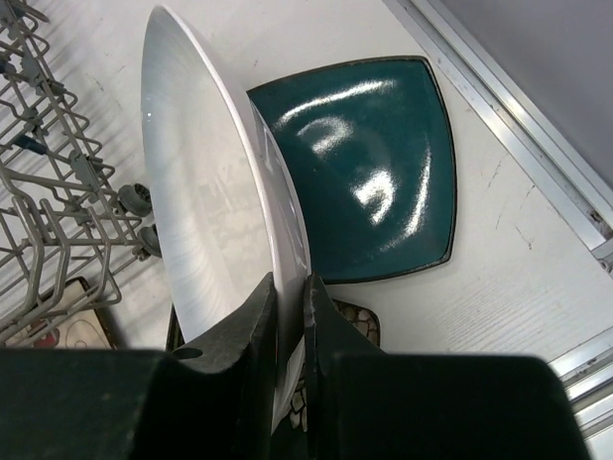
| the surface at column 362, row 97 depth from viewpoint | 0.328 metres |
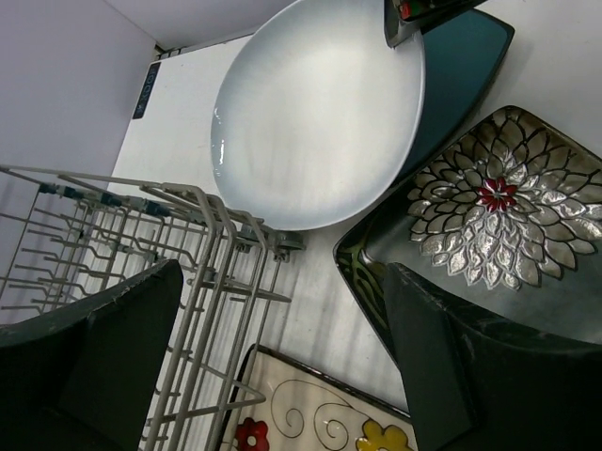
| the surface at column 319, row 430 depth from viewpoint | 0.311 metres |
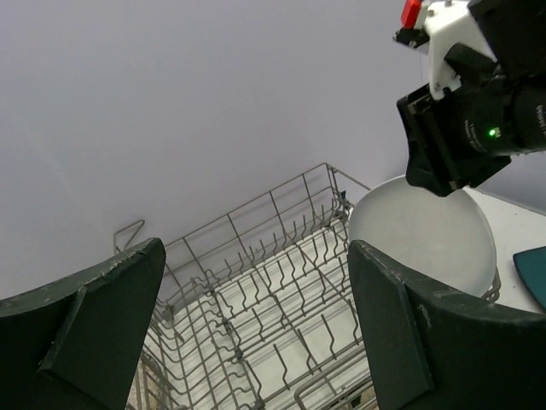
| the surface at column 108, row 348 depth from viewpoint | 0.099 metres |
